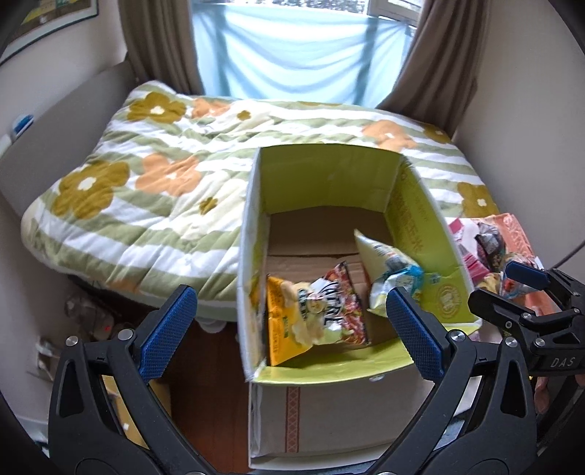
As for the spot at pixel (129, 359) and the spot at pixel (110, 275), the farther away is the spot at pixel (110, 275).
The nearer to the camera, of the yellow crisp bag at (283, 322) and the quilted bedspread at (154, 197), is the yellow crisp bag.
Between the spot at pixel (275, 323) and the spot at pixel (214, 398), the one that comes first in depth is the spot at pixel (275, 323).
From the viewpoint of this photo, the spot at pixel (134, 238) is 22 inches away.
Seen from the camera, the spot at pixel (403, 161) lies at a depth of 14 inches.
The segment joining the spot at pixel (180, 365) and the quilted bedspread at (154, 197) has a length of 30 inches.
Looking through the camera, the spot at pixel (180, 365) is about 32 inches away.
